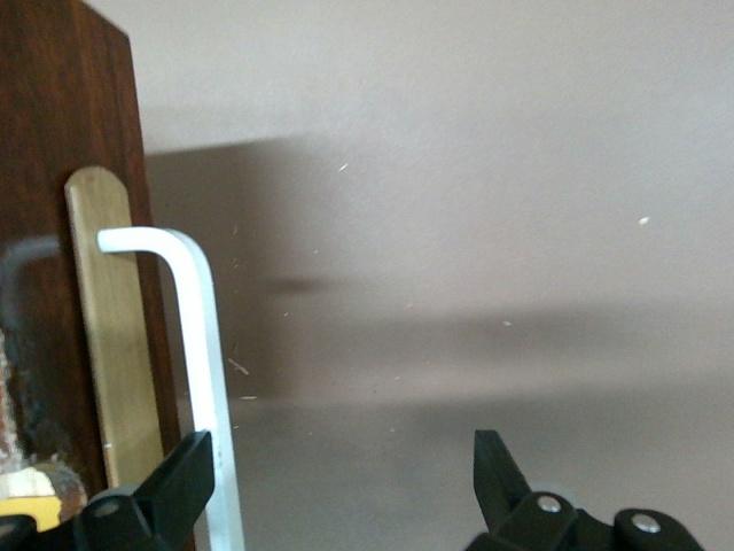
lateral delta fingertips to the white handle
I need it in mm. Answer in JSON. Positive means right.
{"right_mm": -51}
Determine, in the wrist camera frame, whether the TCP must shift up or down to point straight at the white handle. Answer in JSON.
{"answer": "up"}
